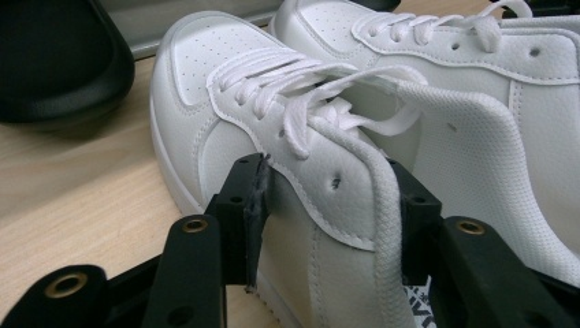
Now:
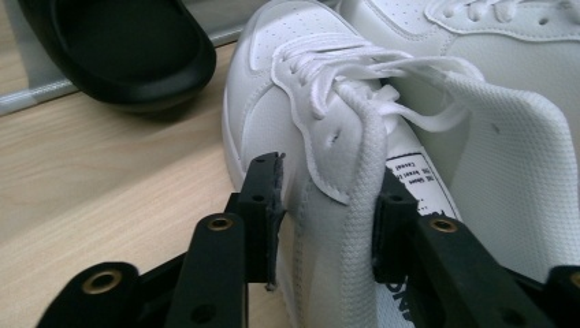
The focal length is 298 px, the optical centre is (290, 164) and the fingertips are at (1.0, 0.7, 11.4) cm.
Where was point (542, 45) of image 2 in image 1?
[454, 70]
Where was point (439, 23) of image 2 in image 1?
[364, 42]
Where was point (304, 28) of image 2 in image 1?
[227, 47]
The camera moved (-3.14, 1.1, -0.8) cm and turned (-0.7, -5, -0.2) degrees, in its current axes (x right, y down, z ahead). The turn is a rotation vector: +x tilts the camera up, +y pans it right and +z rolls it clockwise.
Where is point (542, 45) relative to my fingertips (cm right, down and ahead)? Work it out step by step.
Match in image 1: (454, 70)
Lens distortion: small
Corrected for the turn = (454, 70) rotated by (0.7, 5, 0.2) degrees = (491, 61)
Parallax in x = 491 - 542 = -51 px
Pixels from centre = 491 - 290 = 201 px
Depth = (focal length * move right - pixels from centre * move ahead) / parallax = (298 * (-3.14) - 201 * (-0.8)) / (-51) = (-935.72 - (-160.8)) / (-51) = -774.92 / (-51) = 15.2 cm
Right of the camera = (x - centre x) * depth / focal length = (542 - 290) * 15.2 / 298 = 12.9 cm
Down from the camera = (y - centre y) * depth / focal length = (45 - 164) * 15.2 / 298 = -6.1 cm
Offset = (right, down, depth) - fingertips = (12.9, -6.1, 15.2) - (1.0, 0.7, 11.4) = (11.9, -6.8, 3.8) cm
Between the fingers? no
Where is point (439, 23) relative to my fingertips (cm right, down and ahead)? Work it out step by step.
Match in image 1: (364, 42)
Lens distortion: small
Corrected for the turn = (364, 42) rotated by (0.7, 5, 0.2) degrees = (393, 35)
Parallax in x = 393 - 439 = -46 px
Pixels from centre = 393 - 290 = 103 px
Depth = (focal length * move right - pixels from centre * move ahead) / parallax = (298 * (-3.14) - 103 * (-0.8)) / (-46) = (-935.72 - (-82.4)) / (-46) = -853.32 / (-46) = 18.6 cm
Right of the camera ~ 9.5 cm
Down from the camera ~ -8.9 cm
Offset = (right, down, depth) - fingertips = (9.5, -8.9, 18.6) - (1.0, 0.7, 11.4) = (8.5, -9.6, 7.2) cm
Between the fingers? no
